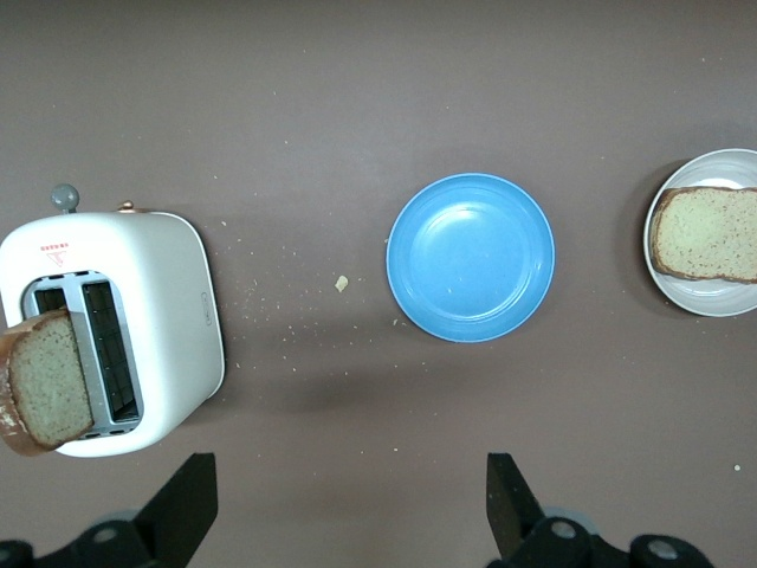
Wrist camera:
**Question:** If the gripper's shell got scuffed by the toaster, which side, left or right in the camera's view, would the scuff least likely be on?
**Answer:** right

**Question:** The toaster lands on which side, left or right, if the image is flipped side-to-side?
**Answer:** right

